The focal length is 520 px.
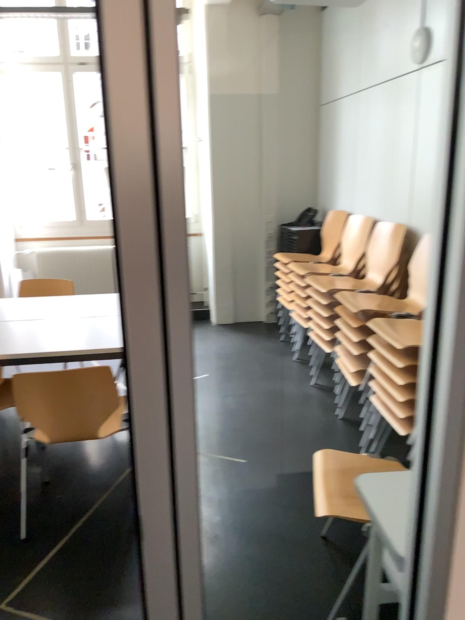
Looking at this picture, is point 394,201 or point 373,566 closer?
point 373,566

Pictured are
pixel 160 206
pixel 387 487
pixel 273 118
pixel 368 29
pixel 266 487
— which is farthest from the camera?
pixel 368 29

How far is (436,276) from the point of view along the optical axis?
818 millimetres

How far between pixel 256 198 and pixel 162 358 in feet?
5.51

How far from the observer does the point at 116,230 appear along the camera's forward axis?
2.24 ft

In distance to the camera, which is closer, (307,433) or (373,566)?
(373,566)

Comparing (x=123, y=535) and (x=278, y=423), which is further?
(x=278, y=423)

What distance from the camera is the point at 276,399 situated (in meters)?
2.66

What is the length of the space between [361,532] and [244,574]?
52cm

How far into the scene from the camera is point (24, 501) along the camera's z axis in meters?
2.51

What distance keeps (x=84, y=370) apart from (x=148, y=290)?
1.65 meters

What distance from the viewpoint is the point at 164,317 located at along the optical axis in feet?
2.38

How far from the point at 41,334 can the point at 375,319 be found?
5.83 feet

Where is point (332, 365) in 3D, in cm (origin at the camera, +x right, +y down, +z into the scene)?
(50, 31, 259)

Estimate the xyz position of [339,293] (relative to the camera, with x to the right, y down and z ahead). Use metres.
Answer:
(0.53, -0.05, 2.54)

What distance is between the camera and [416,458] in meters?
0.90

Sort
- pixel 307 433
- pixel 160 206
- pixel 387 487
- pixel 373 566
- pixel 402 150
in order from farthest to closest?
1. pixel 402 150
2. pixel 307 433
3. pixel 373 566
4. pixel 387 487
5. pixel 160 206

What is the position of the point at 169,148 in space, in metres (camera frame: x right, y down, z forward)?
(-0.08, -0.20, 0.67)

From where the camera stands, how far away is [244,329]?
2455 mm

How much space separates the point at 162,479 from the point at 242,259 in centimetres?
168

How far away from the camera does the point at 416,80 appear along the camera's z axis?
2990 millimetres

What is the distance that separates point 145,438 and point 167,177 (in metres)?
0.38

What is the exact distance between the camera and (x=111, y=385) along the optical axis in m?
2.44
